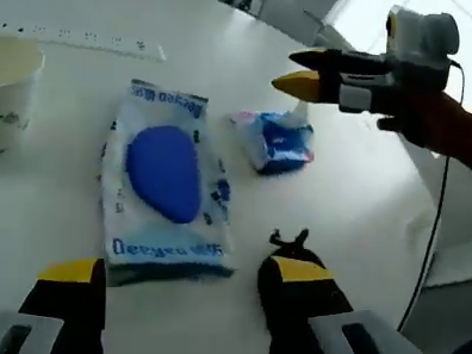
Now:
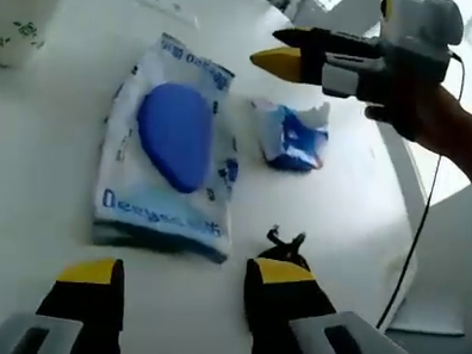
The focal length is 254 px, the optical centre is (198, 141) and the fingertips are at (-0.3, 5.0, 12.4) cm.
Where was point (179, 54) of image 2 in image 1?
[151, 96]
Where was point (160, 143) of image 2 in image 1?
[152, 186]
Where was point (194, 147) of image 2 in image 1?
[184, 179]
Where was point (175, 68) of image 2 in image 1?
[151, 111]
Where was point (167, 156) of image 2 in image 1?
[161, 195]
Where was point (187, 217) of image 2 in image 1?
[189, 245]
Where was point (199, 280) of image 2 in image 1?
[210, 294]
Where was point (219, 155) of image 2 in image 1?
[209, 179]
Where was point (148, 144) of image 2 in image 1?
[141, 190]
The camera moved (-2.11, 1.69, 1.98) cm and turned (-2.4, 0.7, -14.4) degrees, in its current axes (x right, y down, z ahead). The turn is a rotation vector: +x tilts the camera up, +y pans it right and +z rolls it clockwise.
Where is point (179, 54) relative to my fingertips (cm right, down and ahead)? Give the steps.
Match in image 1: (151, 96)
Lens distortion: too large to triangulate
Depth by eye: about 25.9 cm
Right of the camera: about -2.0 cm
Down from the camera: about -9.3 cm
Offset = (right, down, depth) - fingertips = (-2.0, -9.3, 25.9) - (-0.3, 5.0, 12.4) = (-1.7, -14.3, 13.5) cm
Between the fingers? no
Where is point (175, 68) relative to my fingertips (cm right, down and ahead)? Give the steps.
Match in image 1: (151, 111)
Lens distortion: small
Corrected for the turn = (151, 111) rotated by (2.4, -0.7, 14.4) degrees = (158, 89)
Disparity in y = 89 - 68 = 21 px
Pixels from centre = 89 - 141 = -52 px
Depth = (focal length * move down - pixels from centre * move ahead) / disparity = (254 * 1.69 - (-52) * 1.98) / 21 = (429.26 - (-102.96)) / 21 = 532.22 / 21 = 25.3 cm
Right of the camera: about -2.3 cm
Down from the camera: about -7.5 cm
Offset = (right, down, depth) - fingertips = (-2.3, -7.5, 25.3) - (-0.3, 5.0, 12.4) = (-2.0, -12.5, 12.9) cm
Between the fingers? no
